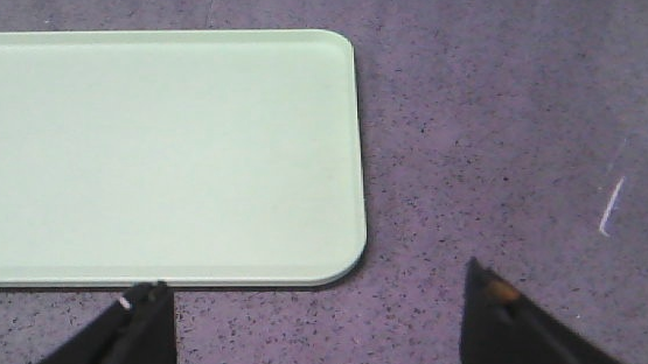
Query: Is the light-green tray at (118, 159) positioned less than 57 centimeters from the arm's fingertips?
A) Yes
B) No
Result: A)
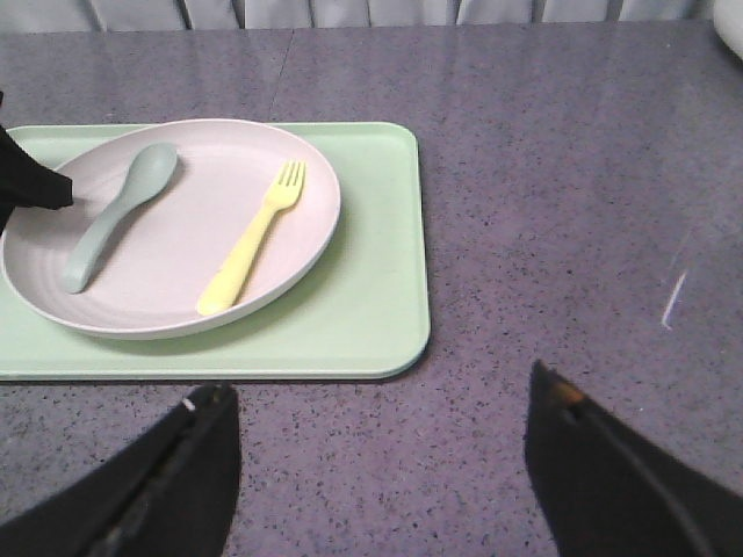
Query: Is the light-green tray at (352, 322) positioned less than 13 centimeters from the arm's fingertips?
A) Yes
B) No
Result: B)
